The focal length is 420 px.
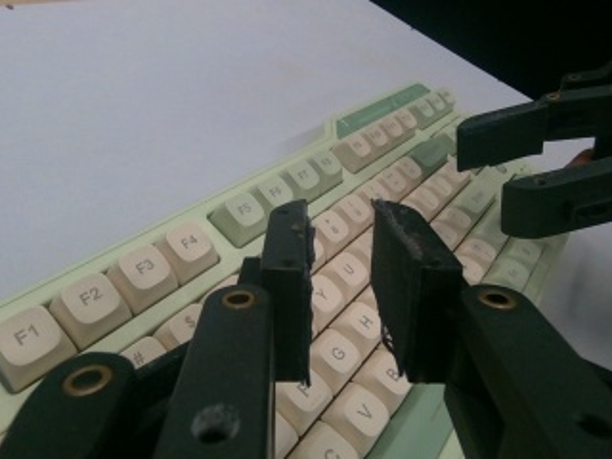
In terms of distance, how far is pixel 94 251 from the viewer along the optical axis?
0.178m

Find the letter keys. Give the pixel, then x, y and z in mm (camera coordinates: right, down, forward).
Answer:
(349, 268), at (18, 16, 172)

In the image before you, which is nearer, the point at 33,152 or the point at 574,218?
the point at 574,218

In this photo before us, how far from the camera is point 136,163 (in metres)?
0.219

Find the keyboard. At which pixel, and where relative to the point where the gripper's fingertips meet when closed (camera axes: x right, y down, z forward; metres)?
(180,249), offset (-0.052, 0.005, 0.033)

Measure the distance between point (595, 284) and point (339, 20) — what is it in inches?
13.72

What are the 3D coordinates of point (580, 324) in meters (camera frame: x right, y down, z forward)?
(0.160, 0.055, 0.243)

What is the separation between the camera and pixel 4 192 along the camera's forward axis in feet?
0.602

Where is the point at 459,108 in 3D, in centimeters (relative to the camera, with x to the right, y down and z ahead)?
(14.5, -11.5, 39.4)

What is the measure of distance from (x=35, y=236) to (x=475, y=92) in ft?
1.343

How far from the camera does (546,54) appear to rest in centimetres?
54.5

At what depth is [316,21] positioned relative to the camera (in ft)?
1.391

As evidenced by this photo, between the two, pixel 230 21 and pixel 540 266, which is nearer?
pixel 540 266

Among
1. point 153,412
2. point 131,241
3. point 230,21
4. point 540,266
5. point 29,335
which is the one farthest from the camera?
point 230,21

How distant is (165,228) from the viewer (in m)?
0.157

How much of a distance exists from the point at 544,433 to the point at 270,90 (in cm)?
29.5

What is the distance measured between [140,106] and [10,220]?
0.109 meters

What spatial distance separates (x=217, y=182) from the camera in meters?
0.229

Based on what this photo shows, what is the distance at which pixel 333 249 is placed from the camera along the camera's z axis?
177 mm
